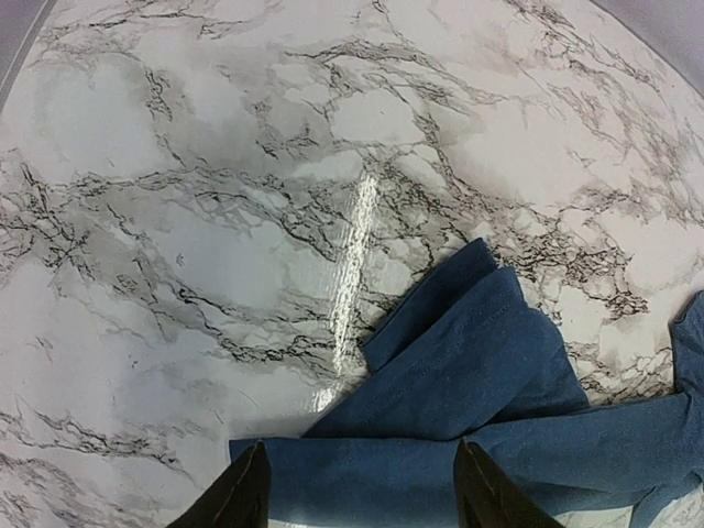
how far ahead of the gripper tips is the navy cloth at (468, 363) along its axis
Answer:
Close to 90 mm.
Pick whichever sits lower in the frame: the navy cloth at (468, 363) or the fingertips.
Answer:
The fingertips are lower in the frame.
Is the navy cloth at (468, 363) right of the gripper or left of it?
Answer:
Right, judging by the image.
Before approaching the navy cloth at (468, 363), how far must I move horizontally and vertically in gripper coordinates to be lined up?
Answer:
Shift 57 mm right and 37 mm down.
